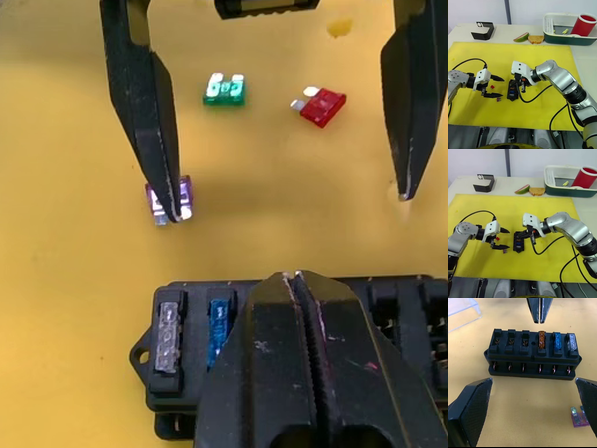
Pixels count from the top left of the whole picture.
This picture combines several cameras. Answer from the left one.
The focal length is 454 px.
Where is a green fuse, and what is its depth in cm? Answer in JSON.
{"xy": [225, 88], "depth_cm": 20.3}
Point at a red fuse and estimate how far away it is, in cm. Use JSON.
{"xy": [322, 106], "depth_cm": 19.6}
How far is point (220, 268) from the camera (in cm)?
17.0
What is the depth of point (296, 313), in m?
0.075
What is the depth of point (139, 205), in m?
0.183
